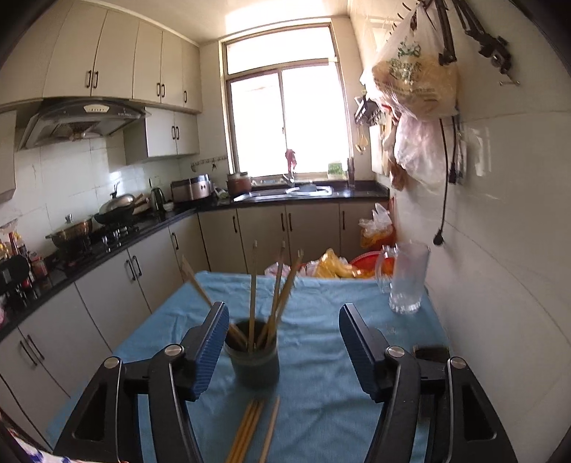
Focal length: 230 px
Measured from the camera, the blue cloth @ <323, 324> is 0.444m away.
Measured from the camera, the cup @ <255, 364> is 0.270m away.
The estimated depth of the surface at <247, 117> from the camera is 2.028m.
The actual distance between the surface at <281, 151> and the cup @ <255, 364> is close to 2.038m.
